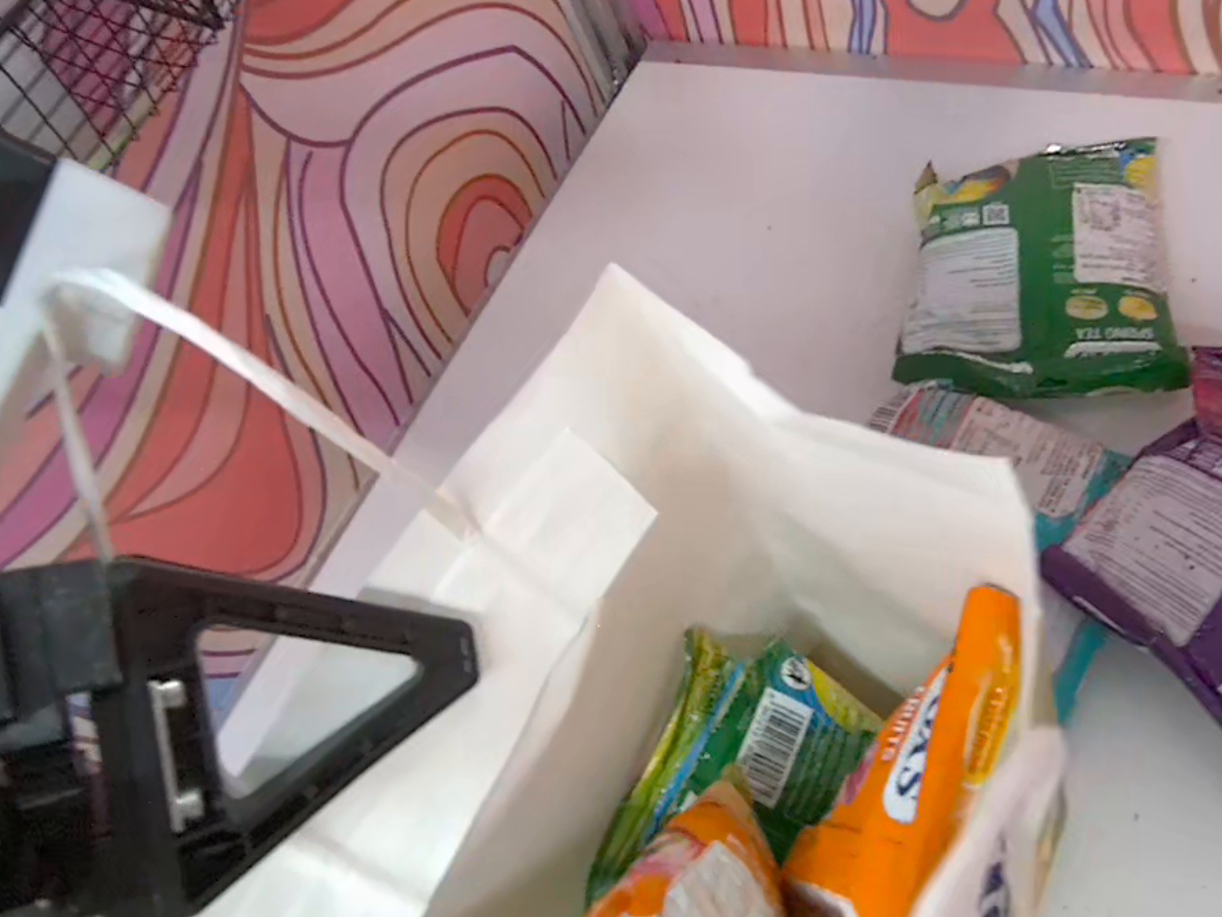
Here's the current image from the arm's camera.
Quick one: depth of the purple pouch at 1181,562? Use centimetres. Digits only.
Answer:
36.3
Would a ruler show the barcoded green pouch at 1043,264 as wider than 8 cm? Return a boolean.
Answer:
true
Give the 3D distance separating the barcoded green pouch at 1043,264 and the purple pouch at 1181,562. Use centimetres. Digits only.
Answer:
17.1
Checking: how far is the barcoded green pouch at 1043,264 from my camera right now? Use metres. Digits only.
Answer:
0.464
